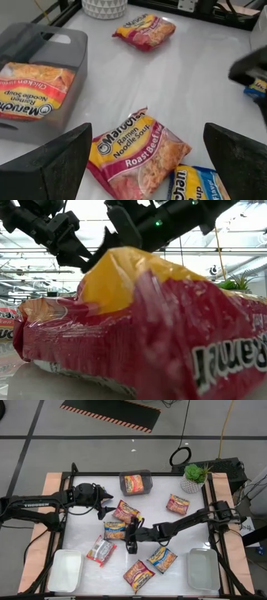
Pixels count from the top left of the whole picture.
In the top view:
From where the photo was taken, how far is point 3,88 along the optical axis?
28.0 cm

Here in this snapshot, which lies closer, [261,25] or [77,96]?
[77,96]

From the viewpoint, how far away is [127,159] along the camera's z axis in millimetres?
233

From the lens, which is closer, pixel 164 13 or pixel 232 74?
pixel 232 74

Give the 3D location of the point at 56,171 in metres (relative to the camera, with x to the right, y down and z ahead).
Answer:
(-0.028, 0.027, 0.066)

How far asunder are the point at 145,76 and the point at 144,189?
0.762 ft

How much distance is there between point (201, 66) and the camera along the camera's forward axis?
0.423m

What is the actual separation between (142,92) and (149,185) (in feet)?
0.603

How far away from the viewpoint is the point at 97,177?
0.229 metres

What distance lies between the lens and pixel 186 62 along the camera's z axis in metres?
0.426

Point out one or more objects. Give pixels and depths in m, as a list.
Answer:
- roast-beef packet (137,150): 0.240 m

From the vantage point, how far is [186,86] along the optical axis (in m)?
0.377

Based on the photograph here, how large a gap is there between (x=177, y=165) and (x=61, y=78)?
231 millimetres

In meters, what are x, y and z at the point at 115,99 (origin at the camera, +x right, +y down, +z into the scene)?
(-0.034, -0.001, 0.339)

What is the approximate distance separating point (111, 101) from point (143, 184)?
165mm

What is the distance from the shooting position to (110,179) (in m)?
0.222

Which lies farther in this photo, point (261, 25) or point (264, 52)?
point (261, 25)

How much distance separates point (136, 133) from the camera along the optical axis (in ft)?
0.834
